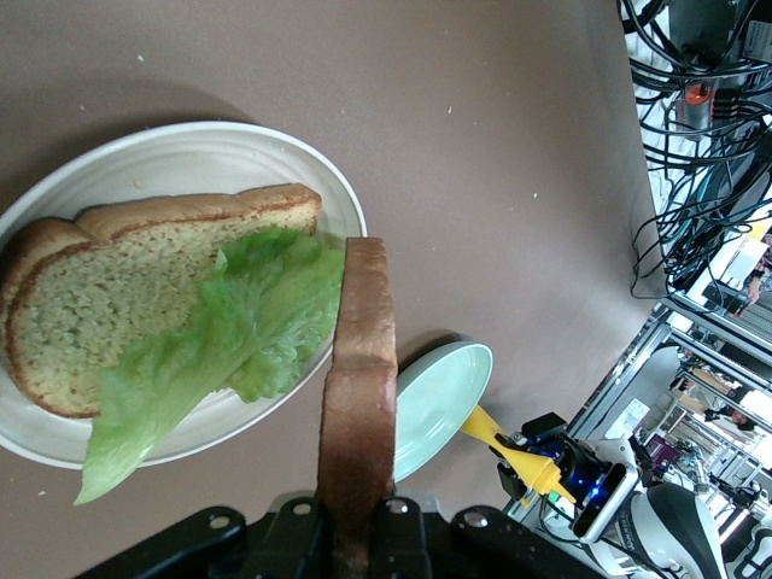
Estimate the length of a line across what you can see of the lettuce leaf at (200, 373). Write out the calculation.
True size ≈ 15.9 cm
Edge pixels: (76, 499), (326, 247)
Size in pixels = √((326 - 76)² + (499 - 247)²) = 355 px
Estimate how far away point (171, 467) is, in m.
0.312
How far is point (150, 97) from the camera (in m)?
0.186
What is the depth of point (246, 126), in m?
0.192
